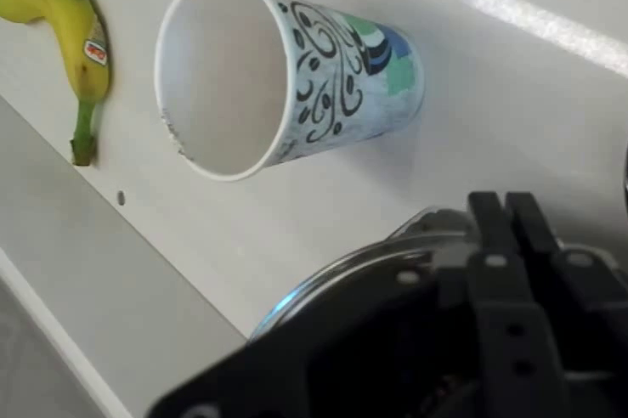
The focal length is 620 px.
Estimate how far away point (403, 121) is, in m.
0.328
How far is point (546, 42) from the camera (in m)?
0.292
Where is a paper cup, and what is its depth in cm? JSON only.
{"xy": [299, 67], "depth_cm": 23.8}
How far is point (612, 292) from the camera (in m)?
0.115
